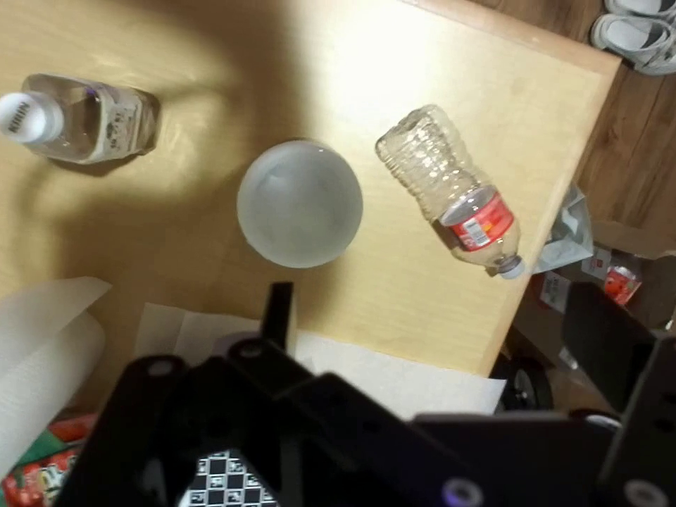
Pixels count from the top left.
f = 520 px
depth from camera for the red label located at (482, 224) 53.2 cm
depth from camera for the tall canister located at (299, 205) 34.0 cm
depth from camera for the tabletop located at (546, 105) 54.9 cm
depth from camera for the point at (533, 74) 53.9 cm
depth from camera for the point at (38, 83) 34.0 cm
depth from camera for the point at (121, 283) 56.2 cm
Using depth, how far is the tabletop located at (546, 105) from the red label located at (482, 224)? 14.7 cm
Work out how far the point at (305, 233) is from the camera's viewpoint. 34.7 cm
